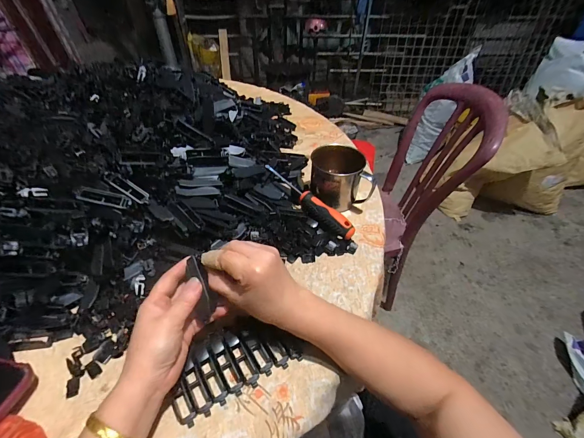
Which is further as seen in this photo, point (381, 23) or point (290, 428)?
point (381, 23)

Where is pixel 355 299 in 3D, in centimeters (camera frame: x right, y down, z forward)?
(9.0, 11.4, 41.1)

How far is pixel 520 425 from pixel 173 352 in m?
1.271

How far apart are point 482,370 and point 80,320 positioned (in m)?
1.254

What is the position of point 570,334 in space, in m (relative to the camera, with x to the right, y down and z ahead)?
(1.017, 0.421, 1.061)

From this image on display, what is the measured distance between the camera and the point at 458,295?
1.205 meters

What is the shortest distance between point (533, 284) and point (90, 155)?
1.509 m

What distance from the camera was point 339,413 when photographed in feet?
1.900

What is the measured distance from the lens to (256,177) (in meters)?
0.536

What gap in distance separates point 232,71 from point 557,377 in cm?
230.2

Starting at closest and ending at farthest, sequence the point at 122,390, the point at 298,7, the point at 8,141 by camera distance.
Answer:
the point at 122,390 → the point at 8,141 → the point at 298,7

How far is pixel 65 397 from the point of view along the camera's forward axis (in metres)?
0.319

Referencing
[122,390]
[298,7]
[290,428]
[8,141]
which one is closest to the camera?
[122,390]

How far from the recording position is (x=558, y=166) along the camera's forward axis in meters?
0.966

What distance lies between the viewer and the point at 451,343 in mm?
1113

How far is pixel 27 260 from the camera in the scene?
36.0 cm

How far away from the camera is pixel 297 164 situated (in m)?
0.601

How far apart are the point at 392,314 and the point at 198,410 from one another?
39.83 inches

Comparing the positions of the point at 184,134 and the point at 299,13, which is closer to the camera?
the point at 184,134

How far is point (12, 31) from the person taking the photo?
1.753m

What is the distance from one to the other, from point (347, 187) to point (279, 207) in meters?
0.124

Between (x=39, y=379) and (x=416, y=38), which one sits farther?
(x=416, y=38)

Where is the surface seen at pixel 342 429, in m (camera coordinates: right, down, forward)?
(0.098, 0.405, 0.560)
